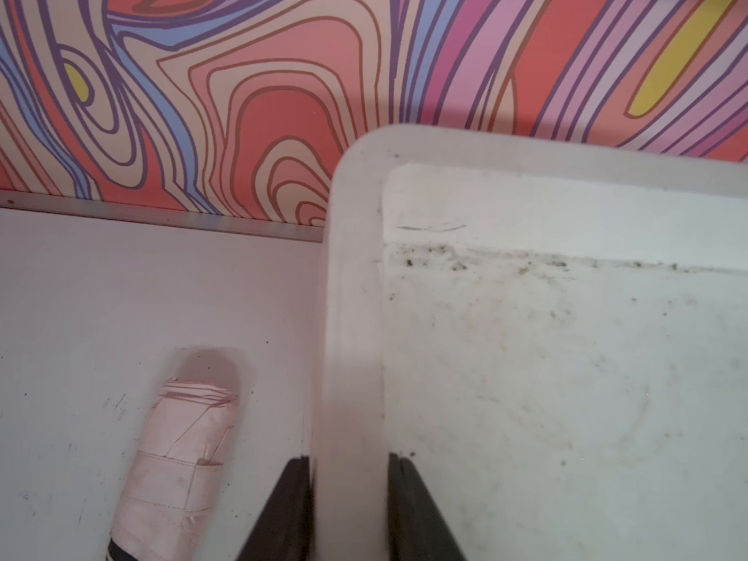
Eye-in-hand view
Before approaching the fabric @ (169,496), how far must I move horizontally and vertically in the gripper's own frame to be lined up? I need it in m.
0.128 meters left, then 0.160 meters down
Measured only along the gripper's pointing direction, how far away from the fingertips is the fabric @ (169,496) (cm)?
10.0 centimeters
